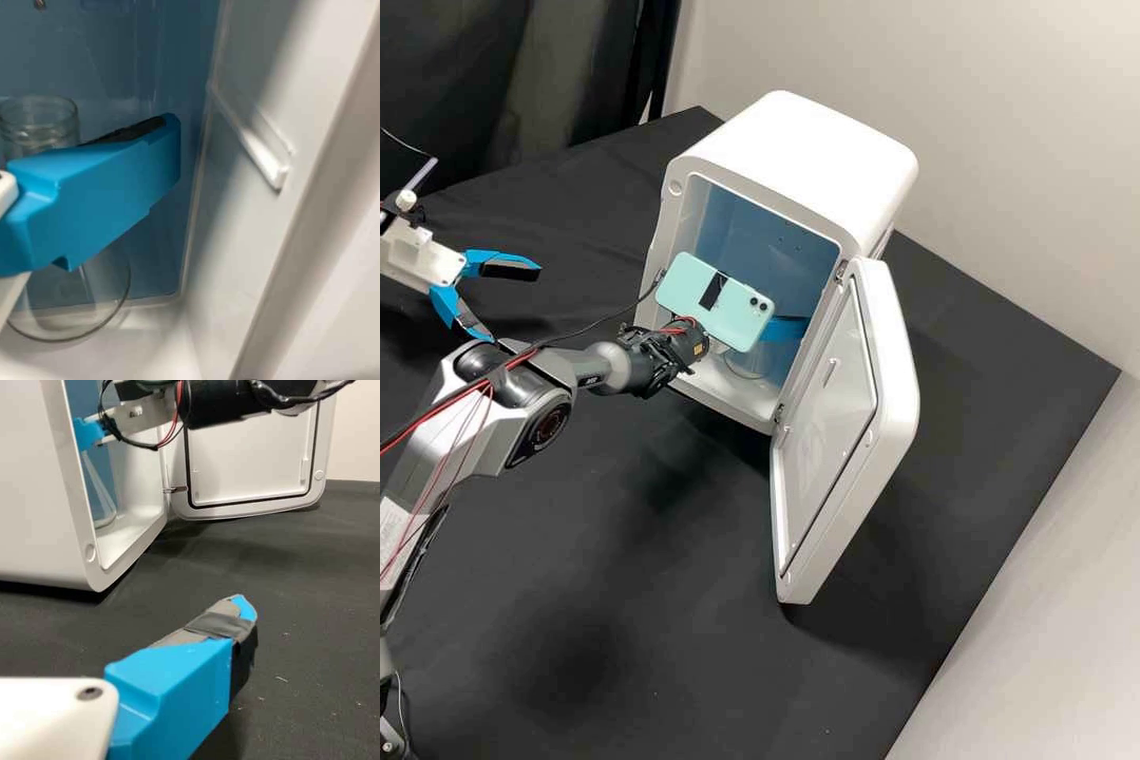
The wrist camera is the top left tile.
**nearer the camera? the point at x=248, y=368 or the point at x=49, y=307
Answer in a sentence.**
When the point at x=248, y=368 and the point at x=49, y=307 are compared by distance to the camera, the closer is the point at x=248, y=368.

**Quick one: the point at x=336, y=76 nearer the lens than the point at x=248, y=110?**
Yes.

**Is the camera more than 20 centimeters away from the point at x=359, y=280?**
No.

